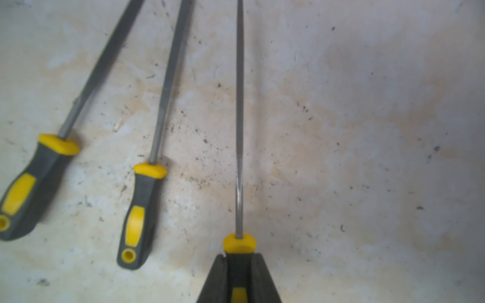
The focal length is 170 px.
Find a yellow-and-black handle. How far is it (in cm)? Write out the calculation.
Location: (140, 219)
Opposite edges: (131, 269), (151, 165)
Apparent span = √((151 - 131)² + (269 - 165)²) = 106 px
Physical span ≈ 5.7 cm
Depth = focal length · physical span / apparent span = 170 · 5.7 / 106 = 9.1 cm
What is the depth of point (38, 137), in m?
0.090
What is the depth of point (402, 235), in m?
0.112
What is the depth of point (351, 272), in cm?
11.4
